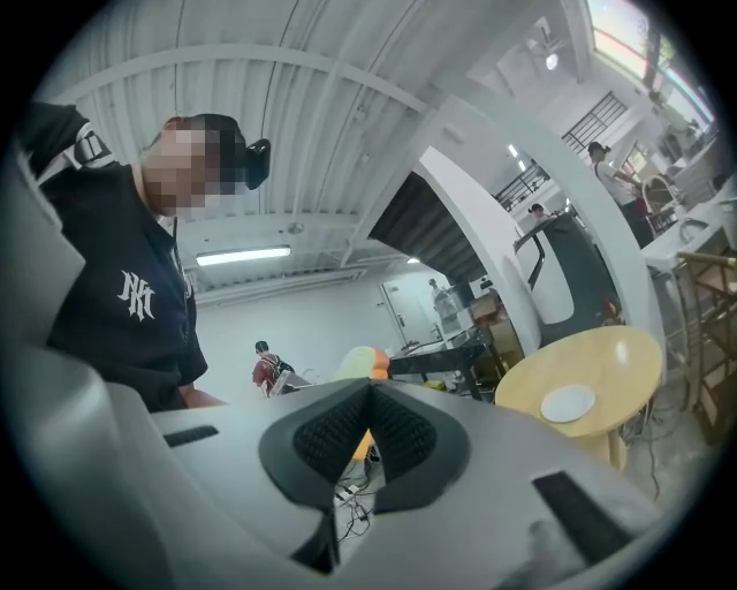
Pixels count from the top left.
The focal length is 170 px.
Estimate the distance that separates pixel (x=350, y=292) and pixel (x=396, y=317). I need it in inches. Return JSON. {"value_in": 48.4}
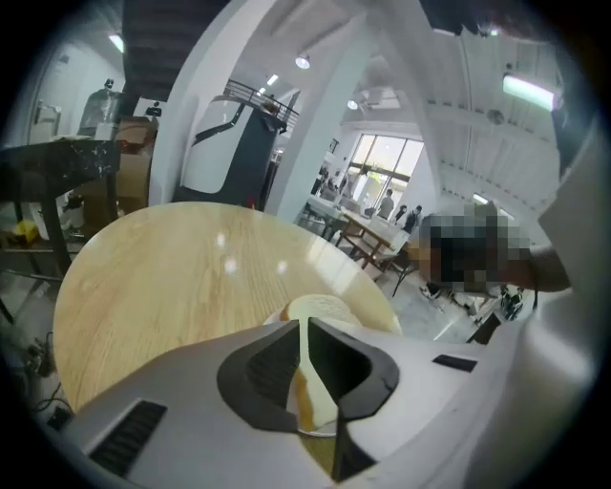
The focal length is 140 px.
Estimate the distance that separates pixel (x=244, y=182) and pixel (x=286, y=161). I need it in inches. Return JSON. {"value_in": 16.5}
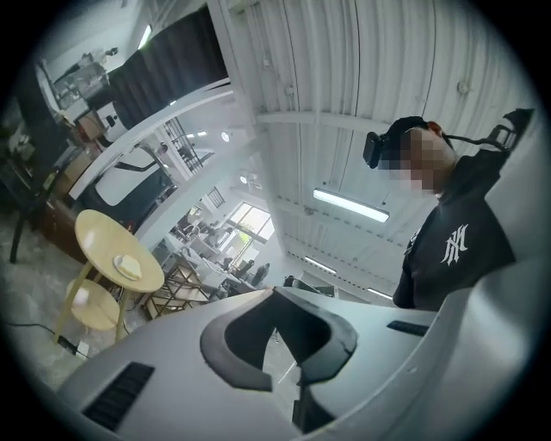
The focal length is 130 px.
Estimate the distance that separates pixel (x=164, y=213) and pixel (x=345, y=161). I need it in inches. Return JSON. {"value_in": 90.0}
